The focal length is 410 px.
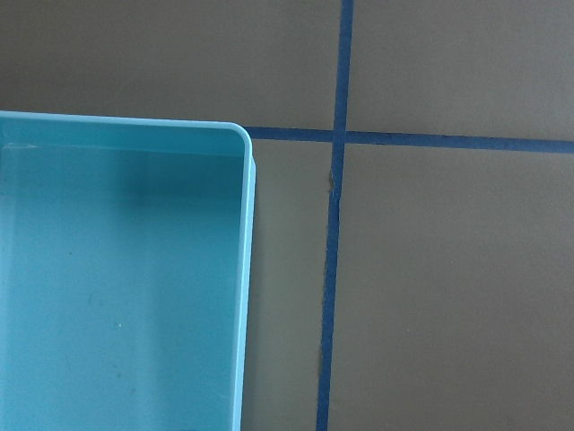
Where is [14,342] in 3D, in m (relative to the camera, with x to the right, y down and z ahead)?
(-0.244, 0.114, 0.368)

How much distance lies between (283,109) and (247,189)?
108mm

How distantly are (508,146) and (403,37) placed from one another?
128 mm

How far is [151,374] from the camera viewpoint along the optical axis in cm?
36.4

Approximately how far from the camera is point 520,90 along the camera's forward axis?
34.7 centimetres

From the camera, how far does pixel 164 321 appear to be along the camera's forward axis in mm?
363

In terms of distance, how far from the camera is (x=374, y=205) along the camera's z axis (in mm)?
356

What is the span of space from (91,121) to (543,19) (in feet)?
1.189

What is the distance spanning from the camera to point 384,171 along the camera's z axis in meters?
0.354

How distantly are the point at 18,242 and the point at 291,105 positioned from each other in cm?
26.9

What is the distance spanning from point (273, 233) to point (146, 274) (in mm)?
116

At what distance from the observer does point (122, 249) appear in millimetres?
362

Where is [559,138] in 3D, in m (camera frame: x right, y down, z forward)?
(0.227, -0.063, 0.347)

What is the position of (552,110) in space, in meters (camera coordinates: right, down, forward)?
(0.221, -0.087, 0.346)

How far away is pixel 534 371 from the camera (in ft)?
1.162

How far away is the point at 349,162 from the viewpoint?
35.5cm

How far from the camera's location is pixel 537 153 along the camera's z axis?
0.348 meters
